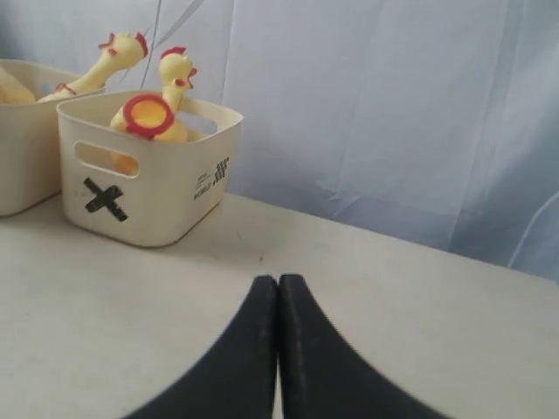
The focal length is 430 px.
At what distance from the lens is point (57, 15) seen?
822 mm

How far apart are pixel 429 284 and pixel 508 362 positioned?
0.14m

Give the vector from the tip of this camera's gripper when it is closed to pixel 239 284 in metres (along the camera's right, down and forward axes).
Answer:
(-0.044, 0.075, 0.374)

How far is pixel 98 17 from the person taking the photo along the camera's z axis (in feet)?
2.62

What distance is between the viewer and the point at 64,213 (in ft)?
1.82

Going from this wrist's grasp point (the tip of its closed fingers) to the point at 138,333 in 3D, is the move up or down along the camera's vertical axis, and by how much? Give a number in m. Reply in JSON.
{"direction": "down", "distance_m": 0.097}

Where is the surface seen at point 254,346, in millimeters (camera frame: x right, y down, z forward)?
(-4, 29, 80)

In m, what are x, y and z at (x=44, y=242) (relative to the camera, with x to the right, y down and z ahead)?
(-0.264, 0.058, 0.491)

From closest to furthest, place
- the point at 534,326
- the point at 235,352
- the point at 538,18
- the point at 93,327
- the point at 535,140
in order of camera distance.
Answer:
the point at 235,352 < the point at 93,327 < the point at 534,326 < the point at 538,18 < the point at 535,140

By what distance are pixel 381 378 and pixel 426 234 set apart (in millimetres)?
784

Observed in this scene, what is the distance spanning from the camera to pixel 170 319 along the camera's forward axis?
417mm

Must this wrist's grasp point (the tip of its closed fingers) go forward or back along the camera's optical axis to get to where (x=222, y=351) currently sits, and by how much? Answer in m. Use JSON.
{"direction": "back", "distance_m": 0.042}

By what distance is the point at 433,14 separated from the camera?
0.68 metres

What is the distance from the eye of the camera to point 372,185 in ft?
2.61

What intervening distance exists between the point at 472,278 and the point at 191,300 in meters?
0.41

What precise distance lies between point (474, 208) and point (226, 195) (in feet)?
1.44

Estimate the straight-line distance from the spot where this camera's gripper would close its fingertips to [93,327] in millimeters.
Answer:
328

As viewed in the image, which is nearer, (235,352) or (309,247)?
(235,352)

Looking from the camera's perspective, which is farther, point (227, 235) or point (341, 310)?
point (227, 235)

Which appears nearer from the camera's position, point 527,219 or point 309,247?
point 309,247

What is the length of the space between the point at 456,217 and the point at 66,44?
0.80 meters

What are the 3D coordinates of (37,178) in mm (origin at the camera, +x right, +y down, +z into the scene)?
(-297, -16, 536)

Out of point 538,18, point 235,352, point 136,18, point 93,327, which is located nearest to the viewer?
point 235,352

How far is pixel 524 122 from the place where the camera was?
70.3 centimetres

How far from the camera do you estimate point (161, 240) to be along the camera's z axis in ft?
1.70

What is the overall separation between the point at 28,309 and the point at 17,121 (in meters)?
0.21

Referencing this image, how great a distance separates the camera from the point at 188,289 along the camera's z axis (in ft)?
1.53
